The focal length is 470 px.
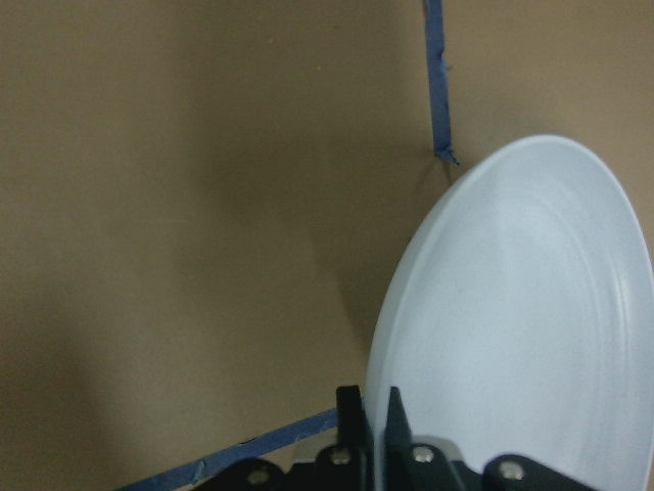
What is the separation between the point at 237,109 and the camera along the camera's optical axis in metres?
0.186

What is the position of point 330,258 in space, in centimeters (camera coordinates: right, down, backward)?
(0.0, 0.5, -21.1)

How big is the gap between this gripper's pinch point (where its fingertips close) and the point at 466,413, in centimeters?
5.6

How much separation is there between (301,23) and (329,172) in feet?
0.197

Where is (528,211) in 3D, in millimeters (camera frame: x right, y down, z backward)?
(86, -16, -204)

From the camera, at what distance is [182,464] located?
0.203m

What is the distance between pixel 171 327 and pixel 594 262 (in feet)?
0.642

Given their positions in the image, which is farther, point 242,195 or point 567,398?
point 567,398

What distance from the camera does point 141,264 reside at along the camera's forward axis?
18.2 cm

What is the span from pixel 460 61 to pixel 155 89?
5.32 inches

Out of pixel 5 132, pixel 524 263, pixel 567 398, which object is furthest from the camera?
pixel 567 398

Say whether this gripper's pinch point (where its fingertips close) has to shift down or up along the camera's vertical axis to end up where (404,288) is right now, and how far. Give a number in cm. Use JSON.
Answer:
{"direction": "up", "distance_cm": 4.4}

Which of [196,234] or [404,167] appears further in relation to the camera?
[404,167]

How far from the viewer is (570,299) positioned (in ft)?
0.753

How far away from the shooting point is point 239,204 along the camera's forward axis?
0.631 feet

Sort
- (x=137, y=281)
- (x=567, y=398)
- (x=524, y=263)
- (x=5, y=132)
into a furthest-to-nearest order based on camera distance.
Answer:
1. (x=567, y=398)
2. (x=524, y=263)
3. (x=137, y=281)
4. (x=5, y=132)

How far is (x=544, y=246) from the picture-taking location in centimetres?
21.3

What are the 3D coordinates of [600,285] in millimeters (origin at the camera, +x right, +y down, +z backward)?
(132, 19, -231)

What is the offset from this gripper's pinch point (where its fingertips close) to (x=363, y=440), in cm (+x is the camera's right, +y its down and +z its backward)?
(-0.4, -0.7, 3.6)

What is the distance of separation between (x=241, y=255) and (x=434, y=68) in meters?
0.120

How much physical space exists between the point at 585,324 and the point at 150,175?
0.700 ft

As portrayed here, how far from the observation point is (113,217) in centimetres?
17.6

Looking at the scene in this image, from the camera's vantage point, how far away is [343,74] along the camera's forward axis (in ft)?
0.654

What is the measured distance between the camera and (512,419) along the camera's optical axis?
0.212m

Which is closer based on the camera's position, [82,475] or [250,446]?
[82,475]

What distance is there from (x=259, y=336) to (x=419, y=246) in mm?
84

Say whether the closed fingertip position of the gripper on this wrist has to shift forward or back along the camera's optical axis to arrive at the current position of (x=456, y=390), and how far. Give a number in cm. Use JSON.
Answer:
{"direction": "forward", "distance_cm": 3.1}
